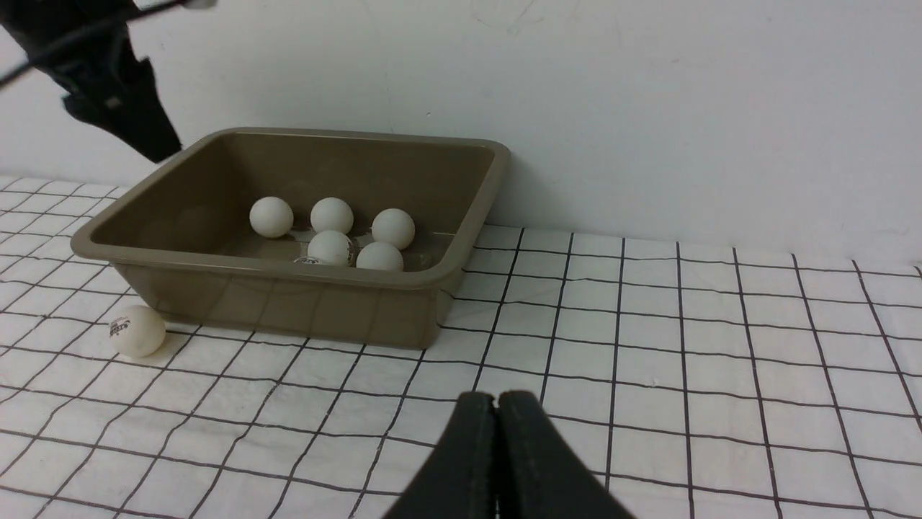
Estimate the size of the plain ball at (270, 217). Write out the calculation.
Real span ≈ 4.1 cm
Edge pixels: (249, 217), (293, 217)
Apparent span = 293 - 249 = 44 px
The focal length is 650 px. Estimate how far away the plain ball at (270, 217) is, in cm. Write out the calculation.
Depth = focal length × real span / apparent span = 650 × 4.1 / 44 = 60.6 cm
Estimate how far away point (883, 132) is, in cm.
51.0
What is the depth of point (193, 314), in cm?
52.9
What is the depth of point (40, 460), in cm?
43.3
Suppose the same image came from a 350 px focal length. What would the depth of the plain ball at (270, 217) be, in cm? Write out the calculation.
Depth = focal length × real span / apparent span = 350 × 4.1 / 44 = 32.6 cm
